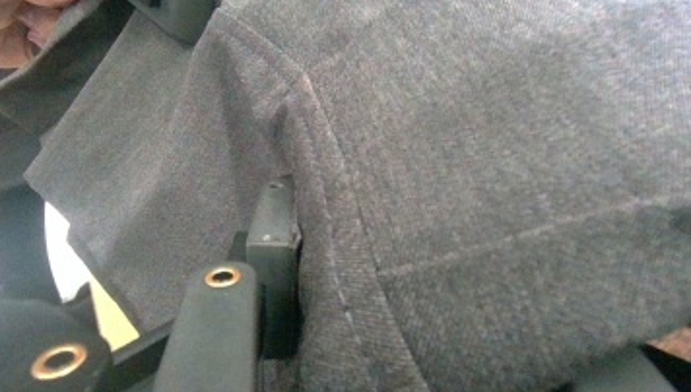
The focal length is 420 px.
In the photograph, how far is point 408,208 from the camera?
0.072 metres

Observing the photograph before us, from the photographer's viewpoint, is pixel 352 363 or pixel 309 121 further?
pixel 309 121

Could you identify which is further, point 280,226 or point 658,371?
point 280,226

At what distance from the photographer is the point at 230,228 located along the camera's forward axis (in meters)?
0.127

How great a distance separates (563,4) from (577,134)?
0.025m

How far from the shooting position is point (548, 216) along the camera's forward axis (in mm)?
63

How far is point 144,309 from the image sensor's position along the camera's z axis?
140 mm

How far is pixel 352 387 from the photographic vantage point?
67 millimetres

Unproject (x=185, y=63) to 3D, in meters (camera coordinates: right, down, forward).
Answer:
(-0.066, -0.055, 0.169)

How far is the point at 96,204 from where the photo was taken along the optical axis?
6.37 inches

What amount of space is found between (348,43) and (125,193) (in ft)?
0.372

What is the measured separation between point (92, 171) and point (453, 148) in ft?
0.514

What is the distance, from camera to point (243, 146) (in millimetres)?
127

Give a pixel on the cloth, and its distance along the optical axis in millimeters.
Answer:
(492, 127), 71 millimeters

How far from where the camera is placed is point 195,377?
5.3 centimetres

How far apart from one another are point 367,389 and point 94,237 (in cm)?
13.5

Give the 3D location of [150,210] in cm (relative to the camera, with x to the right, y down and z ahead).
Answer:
(-7.0, 0.5, 14.7)
